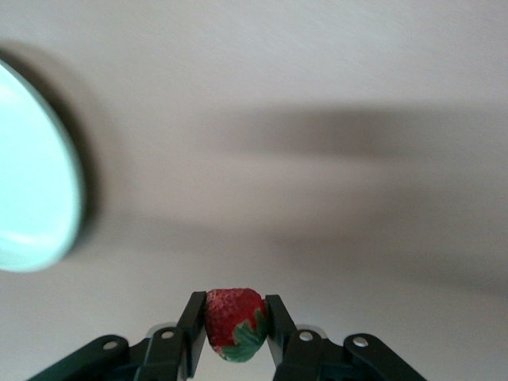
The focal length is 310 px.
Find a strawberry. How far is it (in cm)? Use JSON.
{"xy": [235, 315], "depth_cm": 13.6}
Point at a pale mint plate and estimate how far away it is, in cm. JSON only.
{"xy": [41, 174], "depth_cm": 26.3}
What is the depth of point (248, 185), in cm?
22.8
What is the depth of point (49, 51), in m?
0.227
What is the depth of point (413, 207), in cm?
20.5
